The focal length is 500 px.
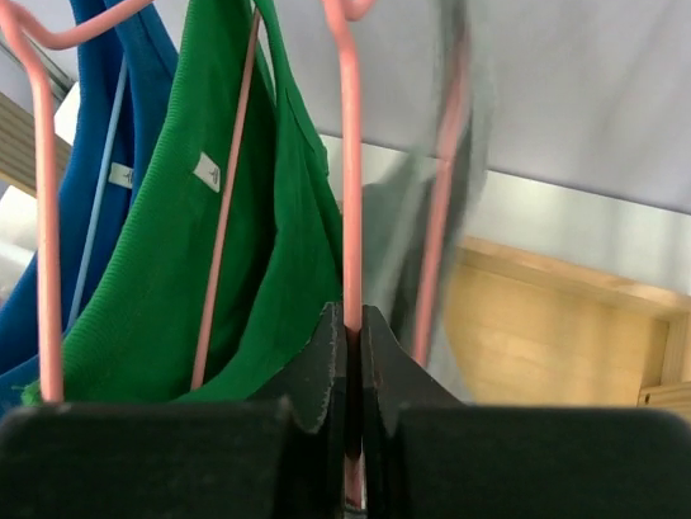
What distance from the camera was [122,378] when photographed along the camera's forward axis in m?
0.158

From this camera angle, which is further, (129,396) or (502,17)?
(502,17)

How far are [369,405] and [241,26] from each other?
23.3 centimetres

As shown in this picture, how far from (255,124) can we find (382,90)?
0.317 m

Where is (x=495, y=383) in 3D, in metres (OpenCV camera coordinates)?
(0.158, 0.131, 0.520)

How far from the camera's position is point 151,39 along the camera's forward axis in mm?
279

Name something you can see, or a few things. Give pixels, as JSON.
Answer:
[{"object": "pink hanger", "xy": [351, 131]}]

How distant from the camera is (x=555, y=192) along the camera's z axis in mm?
595

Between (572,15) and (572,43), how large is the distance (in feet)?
0.095

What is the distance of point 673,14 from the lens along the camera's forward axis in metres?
0.346

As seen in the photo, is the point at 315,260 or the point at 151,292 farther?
the point at 315,260

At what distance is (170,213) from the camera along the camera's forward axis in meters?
0.185

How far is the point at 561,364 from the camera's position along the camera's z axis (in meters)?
0.517

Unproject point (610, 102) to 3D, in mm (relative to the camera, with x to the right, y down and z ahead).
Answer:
(245, -146, 446)

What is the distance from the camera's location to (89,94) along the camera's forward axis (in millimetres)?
256

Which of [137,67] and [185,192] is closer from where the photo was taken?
[185,192]

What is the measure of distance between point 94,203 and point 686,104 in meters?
0.468

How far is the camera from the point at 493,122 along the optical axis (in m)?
0.532
